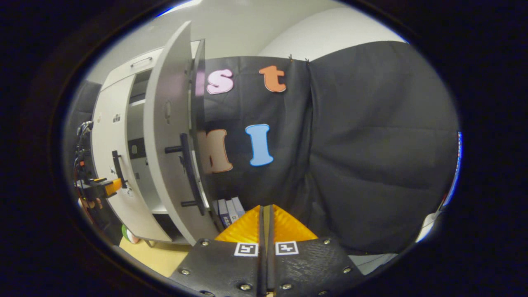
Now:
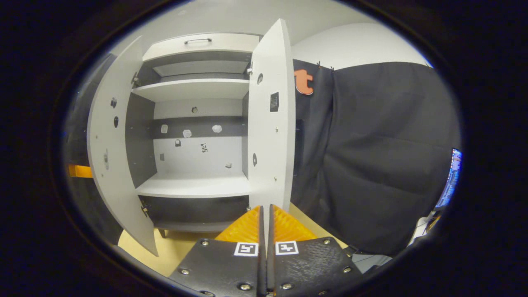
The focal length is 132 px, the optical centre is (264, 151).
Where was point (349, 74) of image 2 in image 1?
[325, 63]
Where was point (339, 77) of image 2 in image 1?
[315, 68]
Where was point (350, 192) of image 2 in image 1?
[343, 194]
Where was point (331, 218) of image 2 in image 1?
[328, 222]
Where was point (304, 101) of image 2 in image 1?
[276, 99]
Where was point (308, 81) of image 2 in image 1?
[279, 77]
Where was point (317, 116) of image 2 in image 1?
[294, 114]
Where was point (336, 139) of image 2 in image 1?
[320, 136]
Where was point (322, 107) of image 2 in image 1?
[298, 103]
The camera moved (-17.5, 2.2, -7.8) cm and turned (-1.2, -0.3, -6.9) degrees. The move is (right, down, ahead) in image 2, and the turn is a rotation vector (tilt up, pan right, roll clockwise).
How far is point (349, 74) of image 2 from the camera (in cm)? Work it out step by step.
Same point in image 1: (325, 63)
Lens distortion: too large to triangulate
Estimated depth: about 82.3 cm
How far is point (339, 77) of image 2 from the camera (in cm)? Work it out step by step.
Same point in image 1: (315, 68)
Lens distortion: too large to triangulate
Estimated depth: about 92.5 cm
